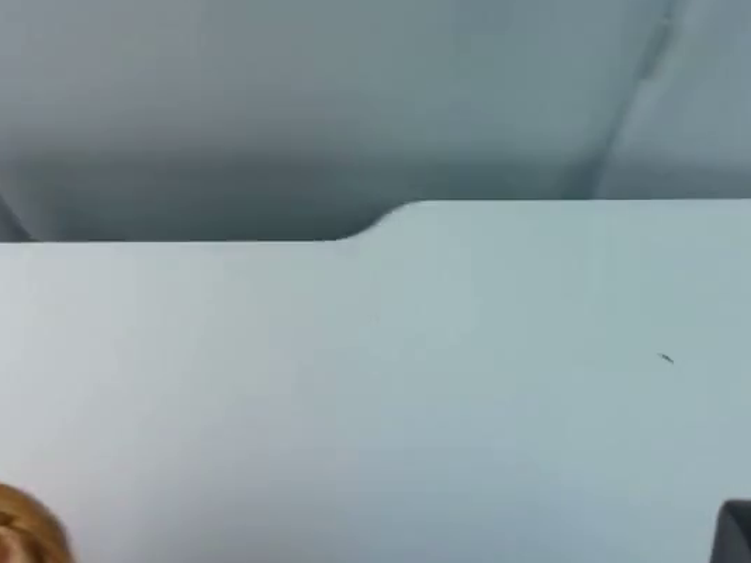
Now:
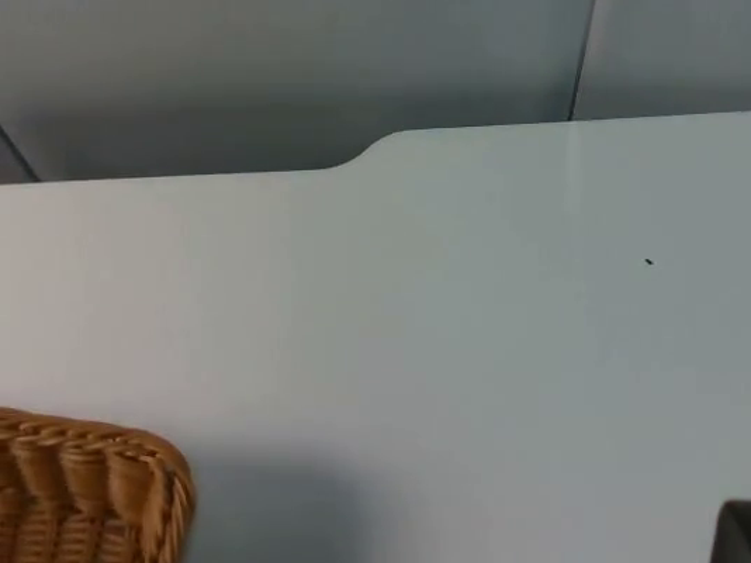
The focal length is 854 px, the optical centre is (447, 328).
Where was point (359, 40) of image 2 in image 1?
[381, 111]
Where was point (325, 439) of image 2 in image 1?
[339, 549]
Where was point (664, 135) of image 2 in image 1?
[690, 219]
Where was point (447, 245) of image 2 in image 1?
[467, 332]
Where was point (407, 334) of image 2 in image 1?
[425, 431]
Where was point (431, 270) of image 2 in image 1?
[450, 360]
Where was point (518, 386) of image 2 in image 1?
[541, 493]
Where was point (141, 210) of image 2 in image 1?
[139, 281]
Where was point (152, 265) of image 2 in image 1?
[152, 345]
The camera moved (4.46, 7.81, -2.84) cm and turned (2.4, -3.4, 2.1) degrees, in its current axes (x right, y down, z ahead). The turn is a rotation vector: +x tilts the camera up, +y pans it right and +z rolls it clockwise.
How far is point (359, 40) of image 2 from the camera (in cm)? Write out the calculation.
In image 1: (381, 111)
Lens distortion: small
Without the rotation = (381, 111) rotated by (-2.4, 3.4, -2.1) degrees = (425, 151)
Parallax in y = 151 − 40 = 111 px
Pixels from centre = 151 − 328 = -177 px
Depth = (focal length × move down − pixels from centre × move ahead) ÷ parallax = (854 × 7.81 − (-177) × (-2.84)) ÷ 111 = (6669.74 − 502.68) ÷ 111 = 6167.06 ÷ 111 = 55.6 cm
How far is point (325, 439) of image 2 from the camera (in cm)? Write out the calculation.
In image 1: (339, 549)
Lens distortion: small
Without the rotation = (339, 549) rotated by (-2.4, 3.4, -2.1) degrees = (398, 589)
Parallax in y = 589 − 439 = 150 px
Pixels from centre = 589 − 328 = 261 px
Depth = (focal length × move down − pixels from centre × move ahead) ÷ parallax = (854 × 7.81 − 261 × (-2.84)) ÷ 150 = (6669.74 − (-741.24)) ÷ 150 = 7410.98 ÷ 150 = 49.4 cm
